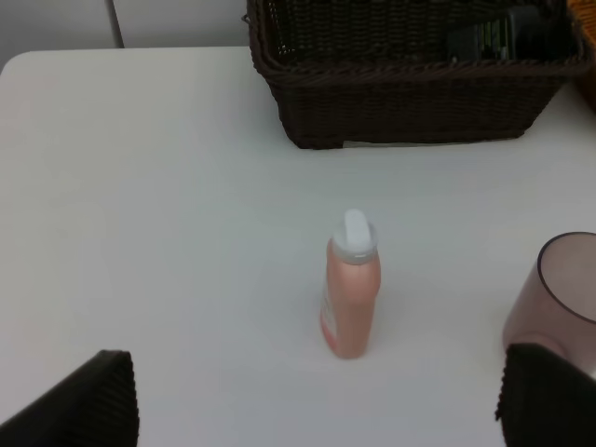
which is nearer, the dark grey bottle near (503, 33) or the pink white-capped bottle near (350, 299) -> the pink white-capped bottle
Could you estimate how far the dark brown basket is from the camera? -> approximately 48.4 cm
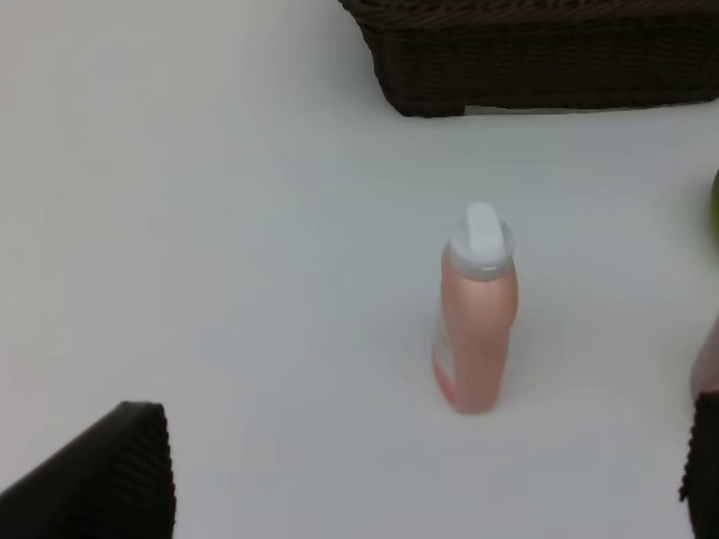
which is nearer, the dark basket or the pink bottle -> the pink bottle
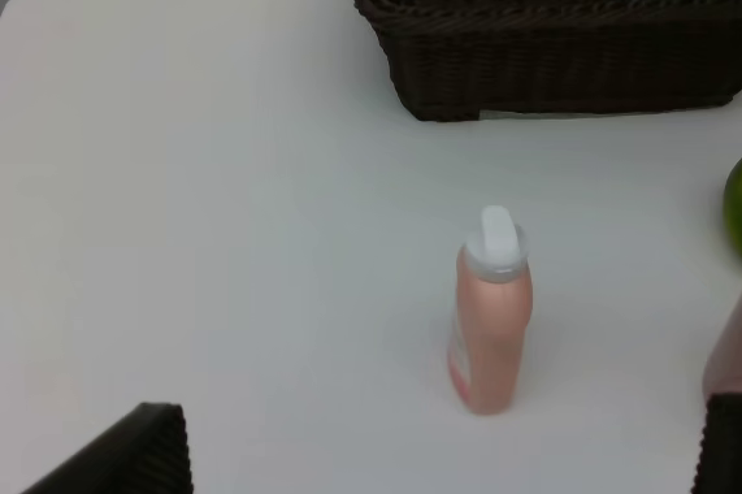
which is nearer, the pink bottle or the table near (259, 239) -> the pink bottle
